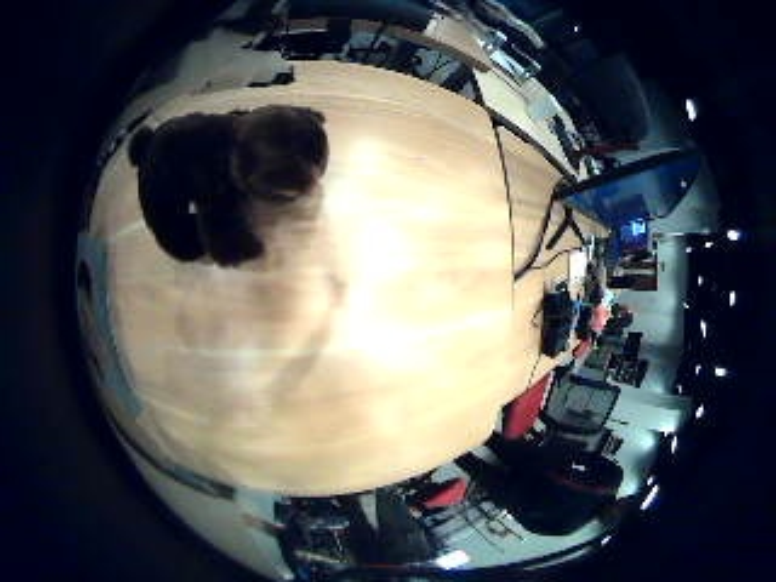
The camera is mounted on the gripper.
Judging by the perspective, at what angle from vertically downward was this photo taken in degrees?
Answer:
Approximately 19°
